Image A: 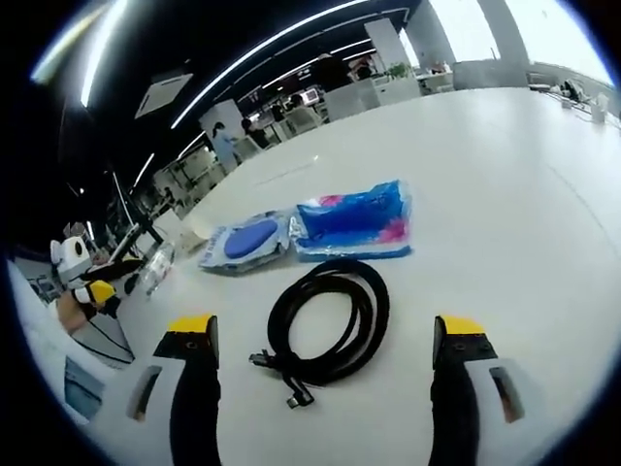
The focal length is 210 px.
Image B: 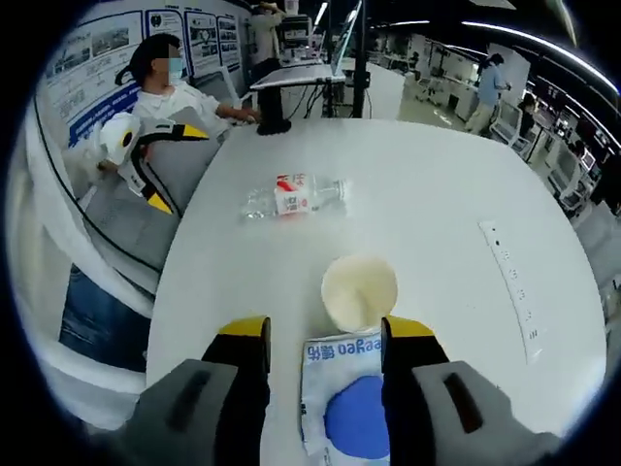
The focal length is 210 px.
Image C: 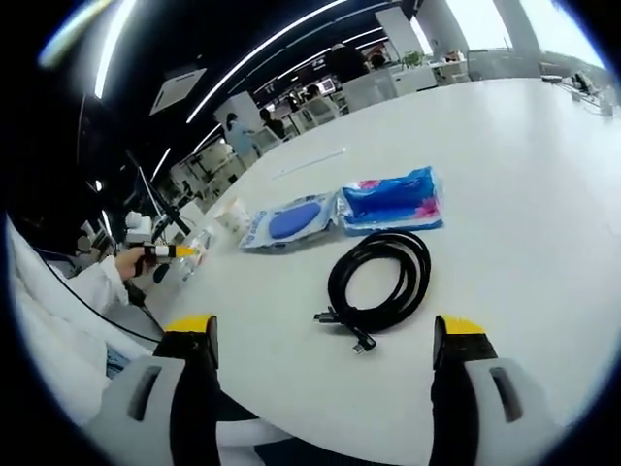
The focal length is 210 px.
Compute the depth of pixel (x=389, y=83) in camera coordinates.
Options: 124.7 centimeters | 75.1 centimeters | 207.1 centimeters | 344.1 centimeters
124.7 centimeters
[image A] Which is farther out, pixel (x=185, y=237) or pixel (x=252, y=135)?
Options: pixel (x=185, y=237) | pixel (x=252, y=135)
pixel (x=252, y=135)
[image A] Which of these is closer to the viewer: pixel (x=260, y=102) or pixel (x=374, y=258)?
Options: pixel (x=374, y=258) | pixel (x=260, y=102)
pixel (x=374, y=258)
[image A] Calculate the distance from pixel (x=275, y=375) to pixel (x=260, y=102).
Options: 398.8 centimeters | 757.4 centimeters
398.8 centimeters
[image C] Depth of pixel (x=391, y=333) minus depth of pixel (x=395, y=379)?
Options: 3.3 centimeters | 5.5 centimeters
3.3 centimeters
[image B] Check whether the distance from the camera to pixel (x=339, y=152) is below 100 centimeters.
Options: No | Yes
Yes
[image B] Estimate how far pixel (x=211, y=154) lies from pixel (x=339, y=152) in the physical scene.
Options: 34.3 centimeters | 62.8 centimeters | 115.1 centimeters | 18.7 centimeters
34.3 centimeters
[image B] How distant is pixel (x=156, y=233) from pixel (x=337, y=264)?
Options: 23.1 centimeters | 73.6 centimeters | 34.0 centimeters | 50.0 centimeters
34.0 centimeters
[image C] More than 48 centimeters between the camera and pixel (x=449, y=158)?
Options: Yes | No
No
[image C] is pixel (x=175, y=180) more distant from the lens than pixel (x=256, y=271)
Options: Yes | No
Yes
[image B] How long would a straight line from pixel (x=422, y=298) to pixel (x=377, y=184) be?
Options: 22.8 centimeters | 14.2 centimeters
22.8 centimeters
